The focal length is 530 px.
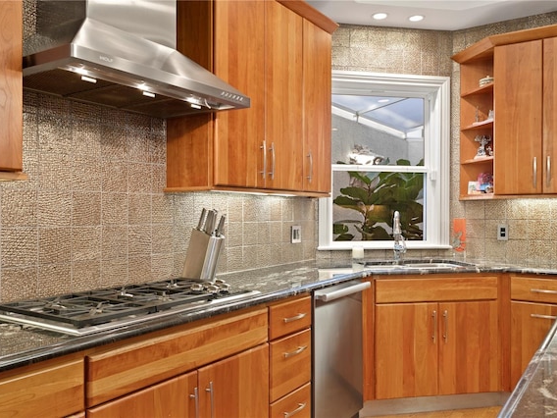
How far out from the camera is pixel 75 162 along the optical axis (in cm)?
225

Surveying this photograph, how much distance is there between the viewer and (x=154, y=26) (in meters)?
2.29

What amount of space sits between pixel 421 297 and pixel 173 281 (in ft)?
5.44

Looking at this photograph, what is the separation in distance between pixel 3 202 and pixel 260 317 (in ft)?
3.65

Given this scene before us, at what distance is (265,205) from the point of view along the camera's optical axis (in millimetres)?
3398

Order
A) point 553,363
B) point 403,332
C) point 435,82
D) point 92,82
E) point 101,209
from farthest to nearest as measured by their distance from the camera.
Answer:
1. point 435,82
2. point 403,332
3. point 101,209
4. point 92,82
5. point 553,363

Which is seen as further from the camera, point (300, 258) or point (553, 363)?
point (300, 258)

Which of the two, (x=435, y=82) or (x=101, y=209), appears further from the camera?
(x=435, y=82)

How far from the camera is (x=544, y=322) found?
10.8 ft

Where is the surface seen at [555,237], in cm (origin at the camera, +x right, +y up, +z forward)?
(200, -21, 383)

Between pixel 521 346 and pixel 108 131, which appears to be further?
pixel 521 346

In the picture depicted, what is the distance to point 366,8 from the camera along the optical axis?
12.1ft

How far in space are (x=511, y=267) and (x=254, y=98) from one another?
78.3 inches

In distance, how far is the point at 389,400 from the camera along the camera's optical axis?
3.42m

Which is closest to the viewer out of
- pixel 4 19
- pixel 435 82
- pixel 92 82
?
pixel 4 19

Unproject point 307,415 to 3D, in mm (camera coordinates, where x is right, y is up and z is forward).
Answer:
(146, -1044, 2682)

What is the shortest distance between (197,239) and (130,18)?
1.02 meters

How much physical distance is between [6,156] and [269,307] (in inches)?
49.1

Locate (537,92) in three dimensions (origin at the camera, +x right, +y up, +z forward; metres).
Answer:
(1.75, 0.78, 3.57)

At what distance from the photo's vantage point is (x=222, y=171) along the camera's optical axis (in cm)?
257

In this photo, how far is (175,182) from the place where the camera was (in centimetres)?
268

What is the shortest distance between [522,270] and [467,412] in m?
0.99

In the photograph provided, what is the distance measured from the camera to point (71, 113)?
2.23 m
